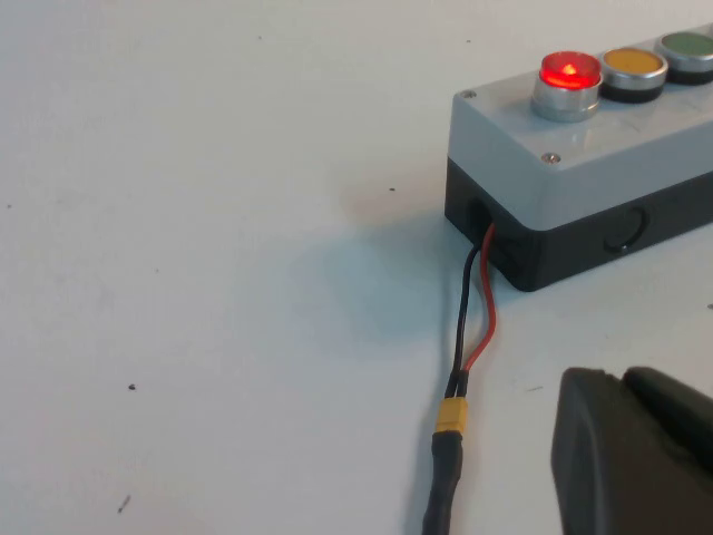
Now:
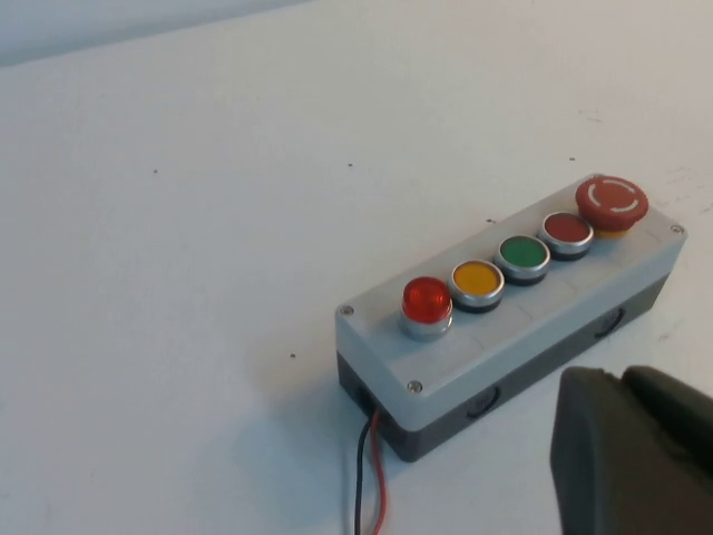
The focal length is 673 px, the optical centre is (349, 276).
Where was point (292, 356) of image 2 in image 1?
[391, 189]
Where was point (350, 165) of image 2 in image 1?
[468, 43]
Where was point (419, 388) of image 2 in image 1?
[556, 160]
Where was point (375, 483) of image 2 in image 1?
[483, 307]
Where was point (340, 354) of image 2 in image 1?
[452, 163]
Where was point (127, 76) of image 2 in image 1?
out of view
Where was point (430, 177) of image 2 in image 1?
hidden
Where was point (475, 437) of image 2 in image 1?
[609, 276]
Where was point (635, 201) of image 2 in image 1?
out of view
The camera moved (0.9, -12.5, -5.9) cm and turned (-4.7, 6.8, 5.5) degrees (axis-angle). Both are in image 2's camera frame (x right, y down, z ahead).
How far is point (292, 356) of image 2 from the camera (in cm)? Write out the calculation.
Match in image 1: (391, 189)
Lens distortion: small
With the camera's turn undone = (391, 189) rotated by (4.7, -6.8, -5.5) degrees = (300, 132)
Disparity in y = 132 - 356 = -224 px
Pixels from centre = 132 - 276 = -144 px
Depth = (focal length * move down - pixels from centre * move ahead) / disparity = (673 * (-12.5) - (-144) * (-5.9)) / (-224) = (-8412.5 - 849.6) / (-224) = -9262.1 / (-224) = 41.3 cm
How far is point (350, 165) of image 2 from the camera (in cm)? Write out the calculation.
Match in image 1: (468, 43)
Lens distortion: small
With the camera's turn undone = (468, 43) rotated by (4.7, -6.8, -5.5) degrees = (364, -24)
Disparity in y = -24 - 165 = -189 px
Pixels from centre = -24 - 276 = -300 px
Depth = (focal length * move down - pixels from centre * move ahead) / disparity = (673 * (-12.5) - (-300) * (-5.9)) / (-189) = (-8412.5 - 1770) / (-189) = -10182.5 / (-189) = 53.9 cm
